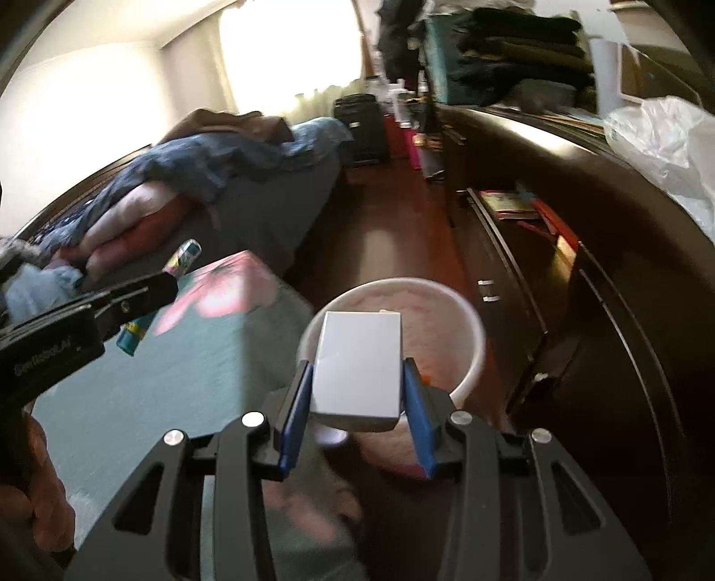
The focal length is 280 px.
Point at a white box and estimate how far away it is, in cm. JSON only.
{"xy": [358, 358], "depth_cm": 11.2}
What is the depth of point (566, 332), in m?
0.264
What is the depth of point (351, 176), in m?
2.369
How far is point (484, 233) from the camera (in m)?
0.653
